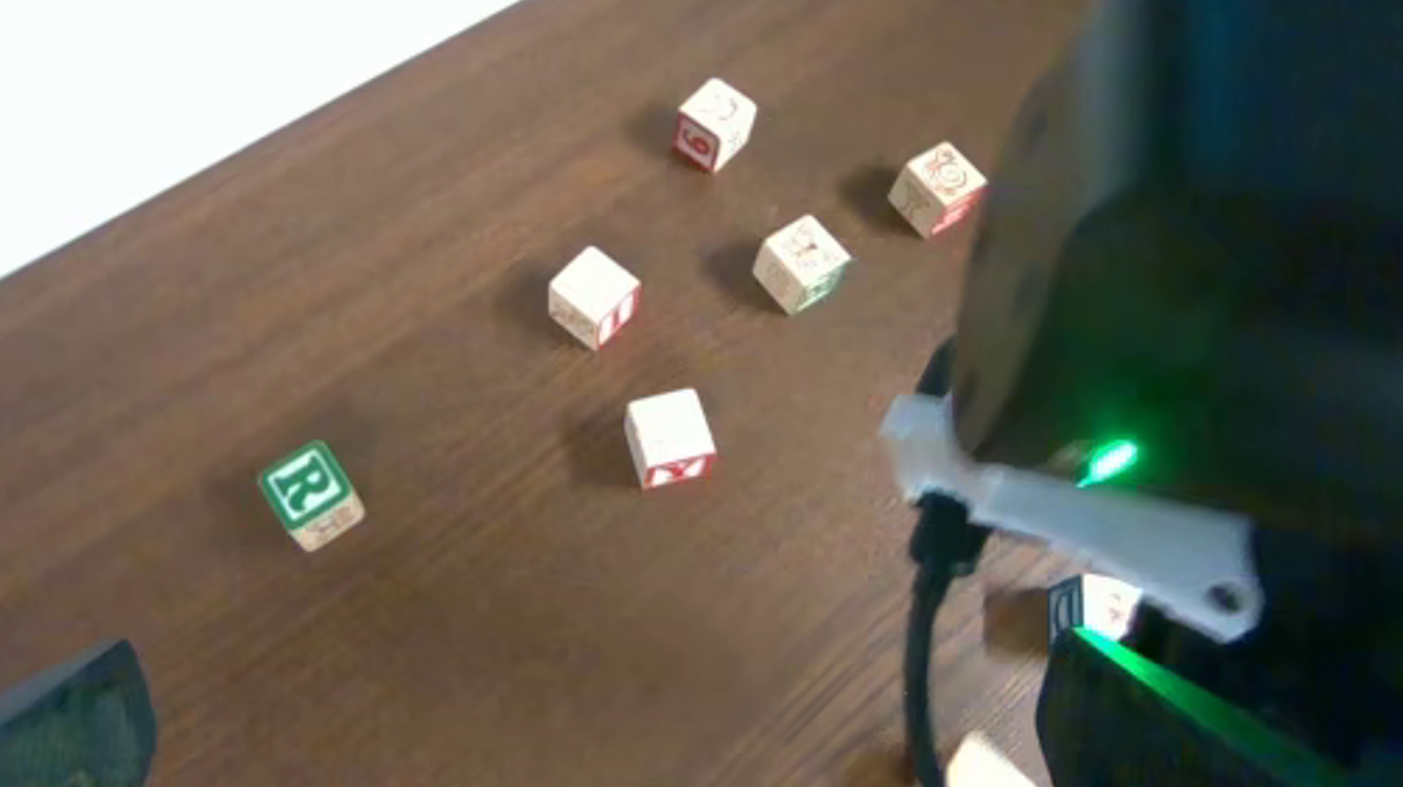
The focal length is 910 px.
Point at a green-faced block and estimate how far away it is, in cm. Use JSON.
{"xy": [309, 491], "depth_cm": 37.1}
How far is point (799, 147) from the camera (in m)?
0.502
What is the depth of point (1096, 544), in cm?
18.7
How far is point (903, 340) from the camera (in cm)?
44.8
